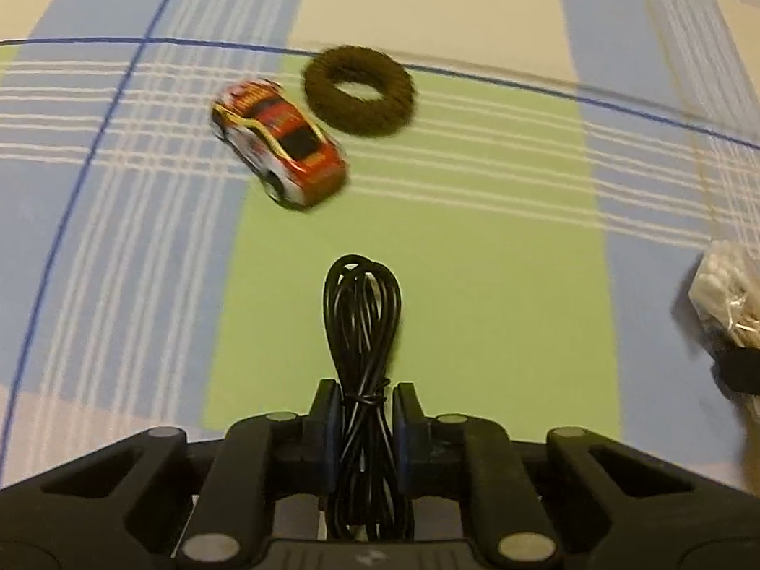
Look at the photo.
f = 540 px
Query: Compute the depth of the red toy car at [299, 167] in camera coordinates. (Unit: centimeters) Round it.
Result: I'd say 19 cm.
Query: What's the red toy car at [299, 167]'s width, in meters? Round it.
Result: About 0.03 m.
